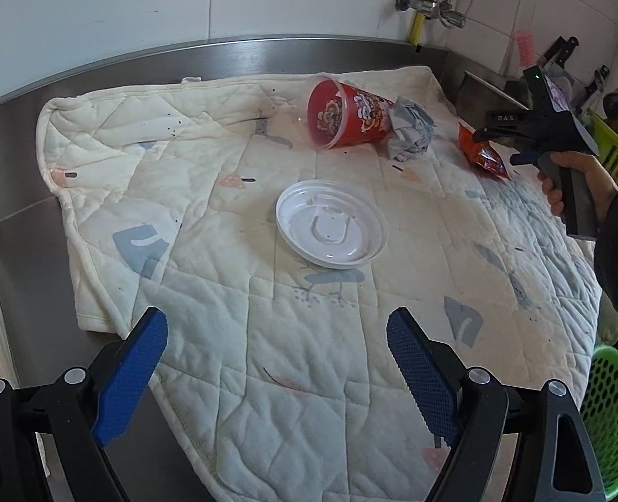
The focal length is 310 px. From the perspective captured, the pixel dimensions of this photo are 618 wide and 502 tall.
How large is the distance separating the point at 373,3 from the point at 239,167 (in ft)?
1.27

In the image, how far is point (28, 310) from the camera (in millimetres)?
166

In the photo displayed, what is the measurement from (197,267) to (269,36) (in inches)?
11.75

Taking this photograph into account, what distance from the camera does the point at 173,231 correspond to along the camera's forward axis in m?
0.23

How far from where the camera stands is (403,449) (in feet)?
0.52

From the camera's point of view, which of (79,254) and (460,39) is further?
(460,39)

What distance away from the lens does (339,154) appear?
0.36m

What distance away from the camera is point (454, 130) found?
500 mm

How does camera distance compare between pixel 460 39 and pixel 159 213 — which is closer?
pixel 159 213

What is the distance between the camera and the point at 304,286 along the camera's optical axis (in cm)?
22.7

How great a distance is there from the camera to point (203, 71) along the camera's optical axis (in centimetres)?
28.4

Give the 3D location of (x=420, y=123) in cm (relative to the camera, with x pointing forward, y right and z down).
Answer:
(32.9, 13.5, -14.7)

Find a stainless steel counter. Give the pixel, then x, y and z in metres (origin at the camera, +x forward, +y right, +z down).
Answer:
[21, 224], at (0.212, -0.286, -0.020)

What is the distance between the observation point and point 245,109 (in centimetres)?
33.7

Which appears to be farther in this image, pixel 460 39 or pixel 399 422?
pixel 460 39

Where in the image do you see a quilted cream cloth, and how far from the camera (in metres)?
(274, 355), 0.187 metres

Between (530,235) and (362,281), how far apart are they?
0.875 ft

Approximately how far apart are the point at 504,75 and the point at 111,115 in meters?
0.83

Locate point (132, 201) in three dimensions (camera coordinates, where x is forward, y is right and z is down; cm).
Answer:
(23.8, -15.3, -4.1)
